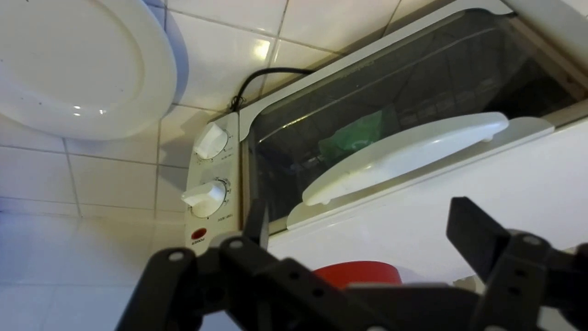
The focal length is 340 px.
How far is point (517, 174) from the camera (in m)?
0.25
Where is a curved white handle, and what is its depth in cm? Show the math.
Pixel: (429, 141)
Edge pixels: (302, 192), (501, 113)
Size in the image = √((501 - 302)² + (192 - 113)²) = 214 px
Physical size ≈ 14.5 cm
Depth = focal length × physical size / size in the image = 340 × 14.5 / 214 = 23.0 cm
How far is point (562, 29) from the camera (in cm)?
24.7
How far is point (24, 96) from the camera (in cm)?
35.6
